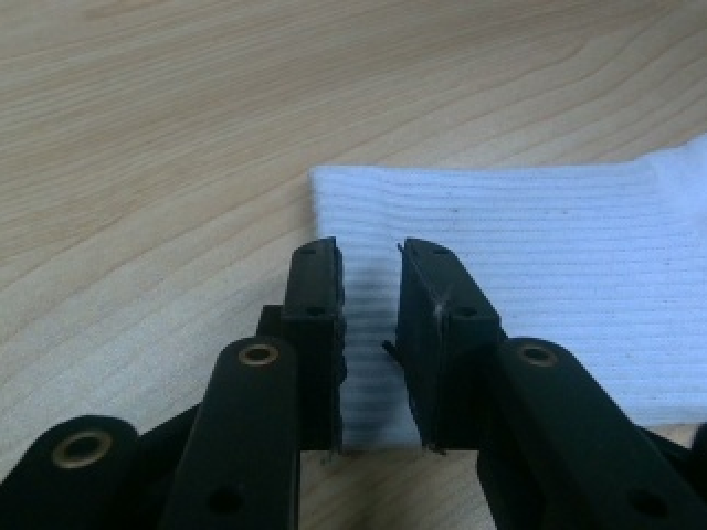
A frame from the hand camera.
Camera distance of the spot at pixel (138,217)?
Around 0.129 metres
Depth to the spot at pixel (573,182), please.
Around 0.138 metres
Camera-to-spot at pixel (43,358) range?
Around 0.110 metres
